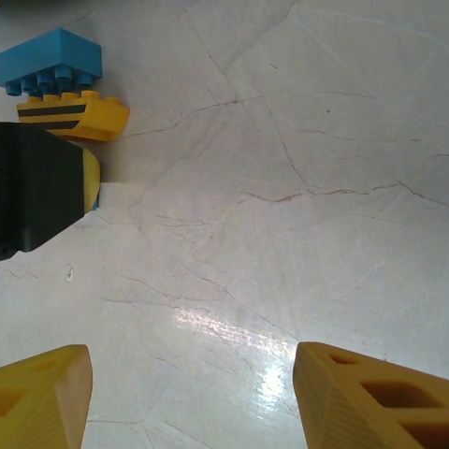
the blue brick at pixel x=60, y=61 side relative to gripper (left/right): left
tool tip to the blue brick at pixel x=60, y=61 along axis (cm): 15
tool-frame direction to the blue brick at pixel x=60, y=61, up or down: up
